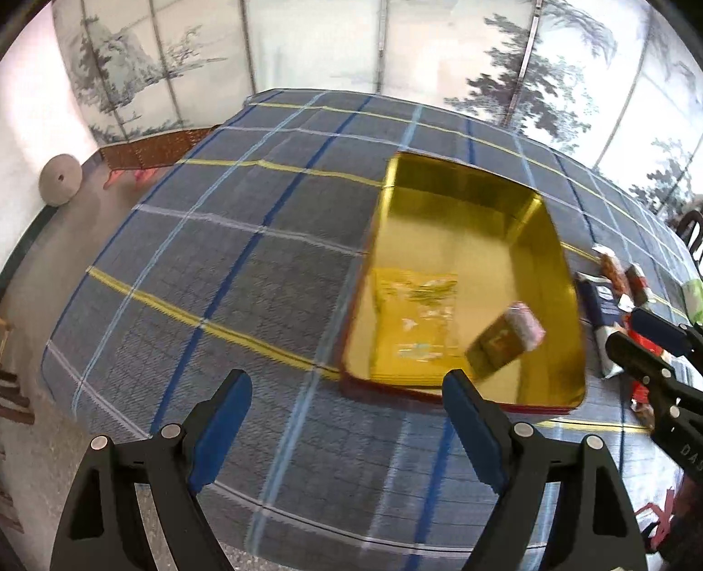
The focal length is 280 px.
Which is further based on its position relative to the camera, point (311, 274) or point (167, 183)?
point (167, 183)

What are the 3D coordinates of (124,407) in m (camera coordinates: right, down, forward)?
(-0.188, 0.099, 0.159)

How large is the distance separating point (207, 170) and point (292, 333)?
0.925 feet

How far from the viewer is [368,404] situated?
0.180 metres

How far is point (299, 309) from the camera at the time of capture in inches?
8.58

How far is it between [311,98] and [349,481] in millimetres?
618

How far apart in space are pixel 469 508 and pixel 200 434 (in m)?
0.182

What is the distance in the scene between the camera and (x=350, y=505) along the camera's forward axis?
0.139 m

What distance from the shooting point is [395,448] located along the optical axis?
0.534 ft

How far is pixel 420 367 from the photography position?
18.0 cm

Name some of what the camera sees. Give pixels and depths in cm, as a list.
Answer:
- yellow snack bag [413,316]: 19.4 cm
- gold tin tray [485,257]: 25.8 cm
- small pink-and-brown snack pack [508,339]: 16.9 cm

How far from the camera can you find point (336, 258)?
0.248 m

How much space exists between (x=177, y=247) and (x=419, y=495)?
31.1 cm

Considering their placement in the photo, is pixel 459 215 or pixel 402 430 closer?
pixel 402 430

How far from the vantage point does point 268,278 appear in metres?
0.234

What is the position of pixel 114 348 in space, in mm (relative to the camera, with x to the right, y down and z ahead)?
(-219, 56, 186)

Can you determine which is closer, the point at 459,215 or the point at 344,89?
the point at 459,215

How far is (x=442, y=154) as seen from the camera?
36.4cm
